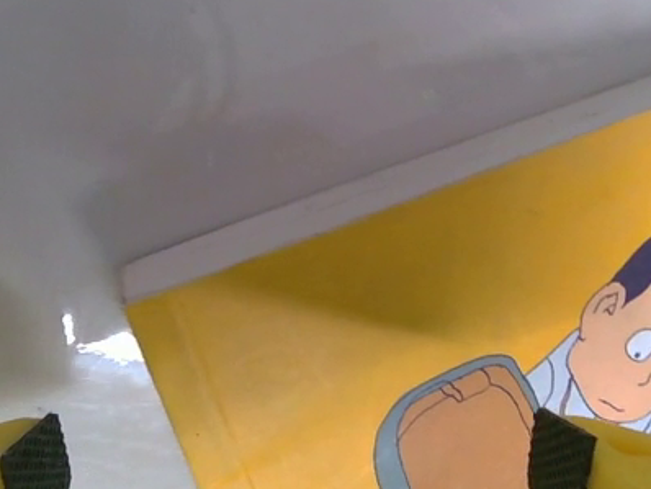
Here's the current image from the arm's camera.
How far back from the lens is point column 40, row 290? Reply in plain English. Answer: Depth: 9.7 centimeters.
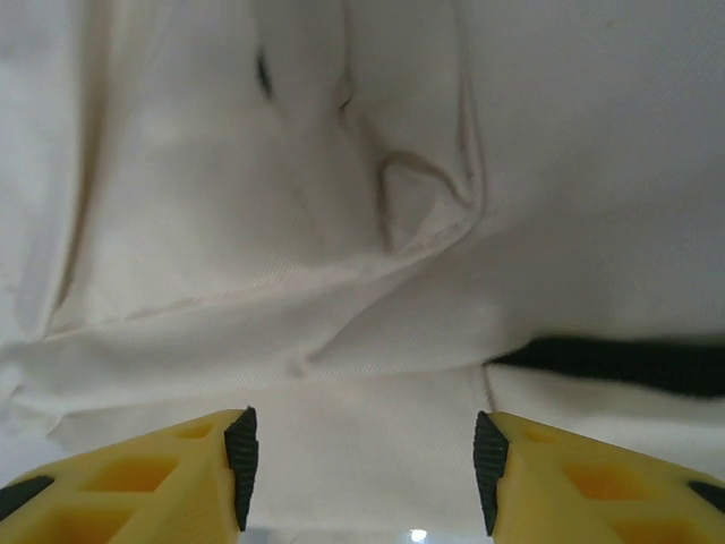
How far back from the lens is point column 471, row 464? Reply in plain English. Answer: Depth: 12.8 centimeters.
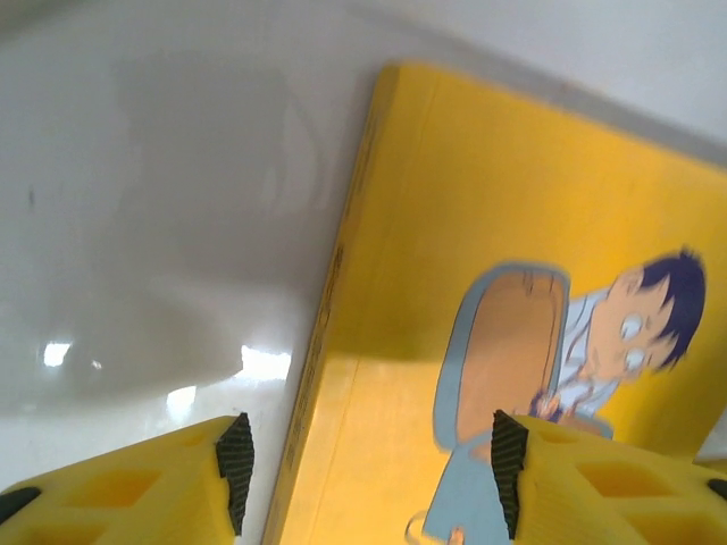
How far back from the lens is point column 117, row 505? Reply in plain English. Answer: Depth: 6.4 centimeters.
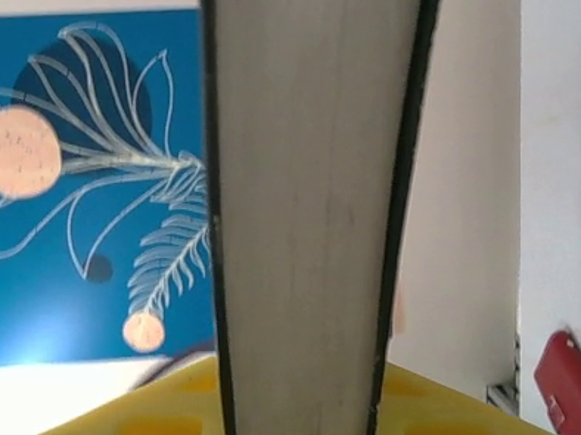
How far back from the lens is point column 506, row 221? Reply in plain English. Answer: Depth: 71.4 centimeters.
